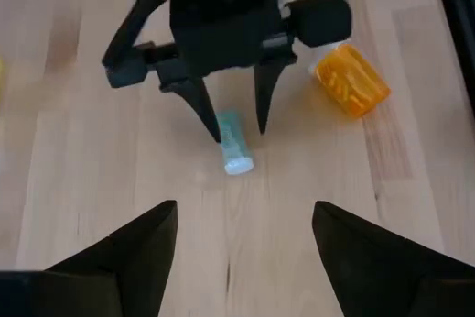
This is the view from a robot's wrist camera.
| the orange bottle at [350, 79] ↔ the small teal cylindrical bottle at [238, 160] distance | 125 mm |
| the small teal cylindrical bottle at [238, 160]_width | 24 mm |
| the orange bottle at [350, 79] size along longest axis | 63 mm |
